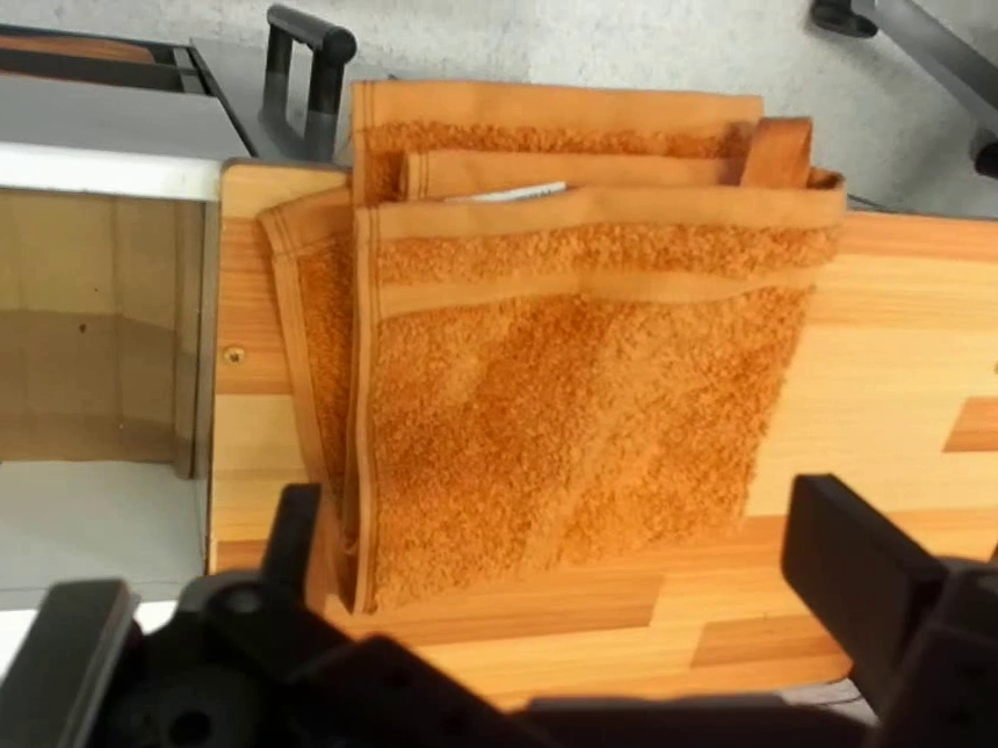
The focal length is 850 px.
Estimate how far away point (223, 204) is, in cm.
26.1
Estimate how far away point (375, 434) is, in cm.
28.8
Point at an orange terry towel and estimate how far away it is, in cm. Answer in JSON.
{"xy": [583, 314], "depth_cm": 29.2}
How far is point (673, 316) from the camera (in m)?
0.300
